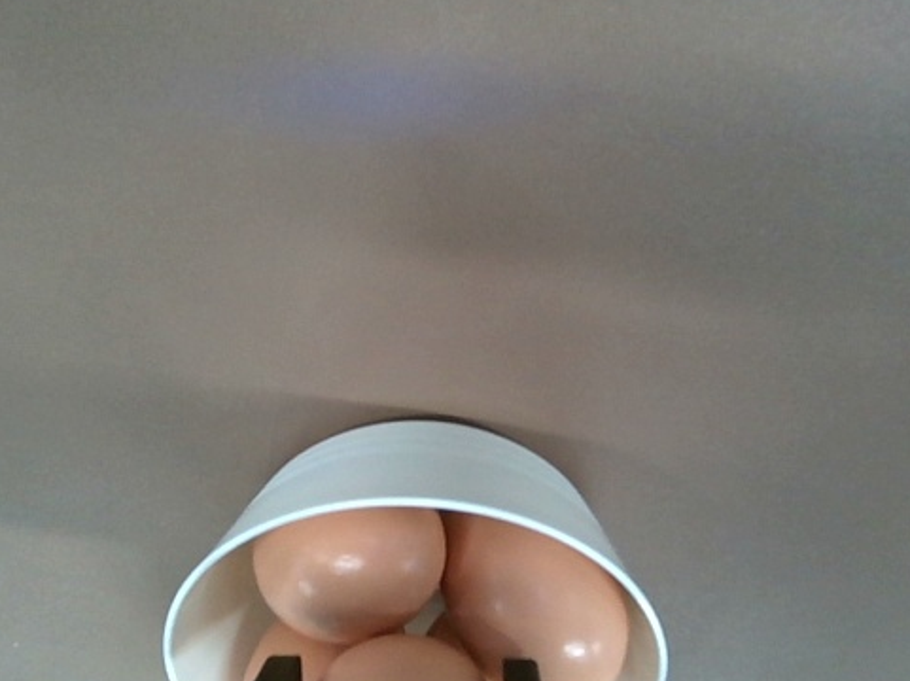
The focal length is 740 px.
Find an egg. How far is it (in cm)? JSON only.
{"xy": [345, 576], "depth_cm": 15.1}
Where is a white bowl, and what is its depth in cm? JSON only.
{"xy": [441, 466], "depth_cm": 15.6}
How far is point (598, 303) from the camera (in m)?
0.163
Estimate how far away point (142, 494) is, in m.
0.198
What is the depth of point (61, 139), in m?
0.144
